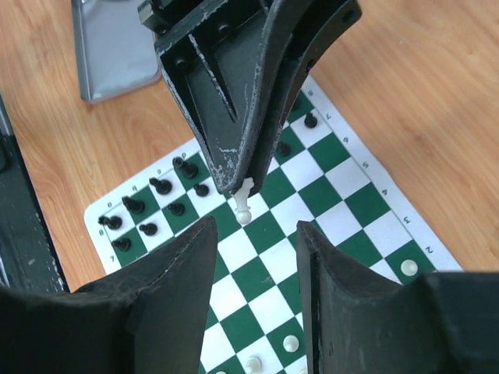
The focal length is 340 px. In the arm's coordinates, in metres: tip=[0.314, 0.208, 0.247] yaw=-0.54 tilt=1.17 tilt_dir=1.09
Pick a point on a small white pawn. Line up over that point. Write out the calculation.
Small white pawn: at (291, 343)
Going straight down, the gripper lands at: (294, 259)
Offset right in the picture ≈ -0.004 m
Offset up in the picture ≈ -0.084 m
Picture right, in the arm's axes = (cos(yaw), sin(yaw)) = (cos(-0.54), sin(-0.54)) = (0.858, -0.514)
Picture up, in the arm's axes = (-sin(yaw), cos(yaw)) = (0.514, 0.858)
Move = offset right * picture right + offset up * picture up = -0.004 * (0.858, -0.514) + (-0.084) * (0.514, 0.858) = (-0.047, -0.070) m
Goal = tip + move = (0.314, 0.208) + (-0.047, -0.070) = (0.267, 0.138) m
Length of the move = sqrt((-0.047)^2 + (-0.070)^2) = 0.084 m
Lined up before the move (within 0.02 m)? 0.084 >= 0.02, so no
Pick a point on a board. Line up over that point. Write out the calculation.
Board: at (330, 187)
Going straight down, the gripper lands at: (294, 259)
Offset right in the picture ≈ 0.043 m
Offset up in the picture ≈ 0.078 m
Picture right, in the arm's axes = (cos(yaw), sin(yaw)) = (cos(-0.54), sin(-0.54)) = (0.858, -0.514)
Picture up, in the arm's axes = (-sin(yaw), cos(yaw)) = (0.514, 0.858)
Move = offset right * picture right + offset up * picture up = 0.043 * (0.858, -0.514) + 0.078 * (0.514, 0.858) = (0.077, 0.045) m
Goal = tip + move = (0.314, 0.208) + (0.077, 0.045) = (0.391, 0.253) m
Length of the move = sqrt(0.077^2 + 0.045^2) = 0.089 m
Lined up before the move (within 0.02 m)? 0.089 >= 0.02, so no
